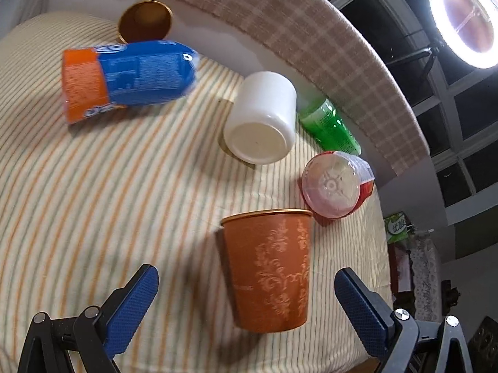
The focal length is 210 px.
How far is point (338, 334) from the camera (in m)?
0.226
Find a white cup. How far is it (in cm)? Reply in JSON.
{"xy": [259, 128], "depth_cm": 18.1}
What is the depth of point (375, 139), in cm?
40.5
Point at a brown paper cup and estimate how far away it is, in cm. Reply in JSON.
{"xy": [267, 244], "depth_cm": 13.1}
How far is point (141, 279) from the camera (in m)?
0.089
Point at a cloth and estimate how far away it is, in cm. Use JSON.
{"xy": [69, 208], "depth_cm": 11.3}
